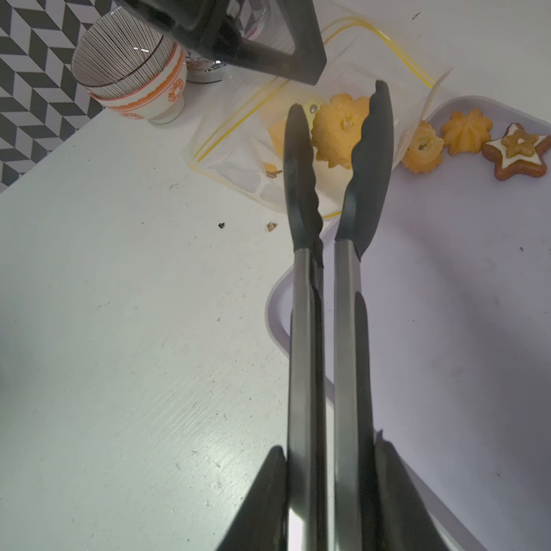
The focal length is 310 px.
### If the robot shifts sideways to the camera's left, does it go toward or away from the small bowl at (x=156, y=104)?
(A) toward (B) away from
A

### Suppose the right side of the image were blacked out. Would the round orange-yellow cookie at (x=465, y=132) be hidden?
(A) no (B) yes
B

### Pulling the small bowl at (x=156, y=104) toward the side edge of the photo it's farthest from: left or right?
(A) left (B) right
B

